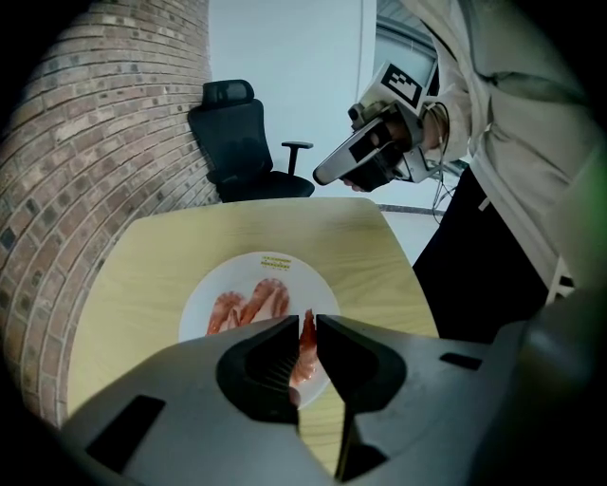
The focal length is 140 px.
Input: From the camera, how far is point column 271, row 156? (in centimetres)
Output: 108.2 centimeters
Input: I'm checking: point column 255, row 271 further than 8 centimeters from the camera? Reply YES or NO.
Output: YES
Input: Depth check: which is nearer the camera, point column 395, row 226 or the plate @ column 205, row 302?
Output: the plate @ column 205, row 302
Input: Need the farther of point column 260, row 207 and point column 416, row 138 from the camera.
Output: point column 260, row 207
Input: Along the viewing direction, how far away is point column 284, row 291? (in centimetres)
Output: 13.6 centimeters
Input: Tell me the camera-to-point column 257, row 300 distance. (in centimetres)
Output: 13.0 centimeters
